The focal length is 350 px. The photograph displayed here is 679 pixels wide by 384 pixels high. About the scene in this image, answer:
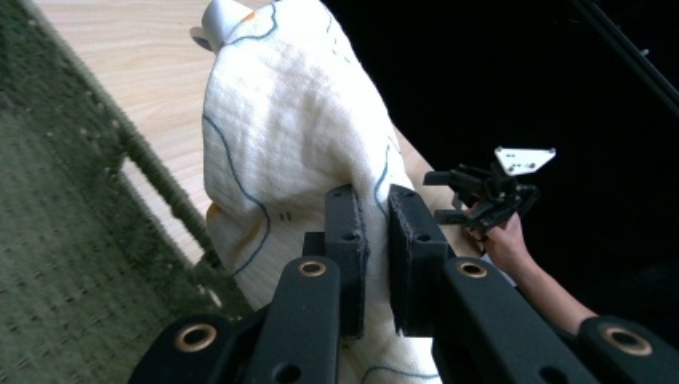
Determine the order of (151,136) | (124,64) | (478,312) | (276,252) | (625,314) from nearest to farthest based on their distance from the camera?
(478,312)
(276,252)
(151,136)
(124,64)
(625,314)

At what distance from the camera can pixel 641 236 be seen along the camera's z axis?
1.230 metres

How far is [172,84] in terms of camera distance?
15.48 inches

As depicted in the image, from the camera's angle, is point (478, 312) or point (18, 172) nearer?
point (478, 312)

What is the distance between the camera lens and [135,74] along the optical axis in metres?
0.369

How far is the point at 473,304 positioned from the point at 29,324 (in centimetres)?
27.3

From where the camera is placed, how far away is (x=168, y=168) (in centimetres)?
33.5

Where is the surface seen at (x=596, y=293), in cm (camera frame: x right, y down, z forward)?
(100.8, 39.8, 135.2)

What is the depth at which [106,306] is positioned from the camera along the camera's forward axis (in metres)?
0.242

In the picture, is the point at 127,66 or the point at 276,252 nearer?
the point at 276,252

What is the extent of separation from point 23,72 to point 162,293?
0.188 m

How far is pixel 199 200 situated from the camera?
0.335m

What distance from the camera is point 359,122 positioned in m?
0.095

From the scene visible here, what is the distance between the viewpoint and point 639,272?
1.262 m

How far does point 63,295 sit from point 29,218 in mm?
62

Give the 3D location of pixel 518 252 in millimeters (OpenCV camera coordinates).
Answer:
(278, 93, 539)

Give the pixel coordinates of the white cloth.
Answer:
(281,144)

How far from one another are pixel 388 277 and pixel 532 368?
0.047 metres
